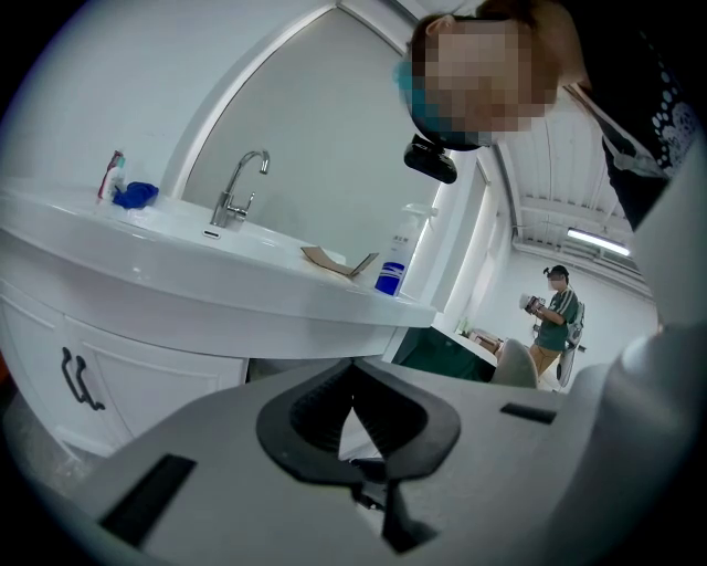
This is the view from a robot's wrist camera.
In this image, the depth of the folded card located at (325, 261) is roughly 60.7 centimeters.
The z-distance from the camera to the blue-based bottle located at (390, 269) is 38.1 centimeters.
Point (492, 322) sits 291.3 centimeters from the camera.
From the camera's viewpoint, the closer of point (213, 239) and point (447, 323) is point (213, 239).
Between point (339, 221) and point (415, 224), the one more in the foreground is point (415, 224).
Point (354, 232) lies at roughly 101.0 centimeters from the camera.
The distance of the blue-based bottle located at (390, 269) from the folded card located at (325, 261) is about 29.8 centimeters.
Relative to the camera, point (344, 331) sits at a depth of 28.2 centimeters.
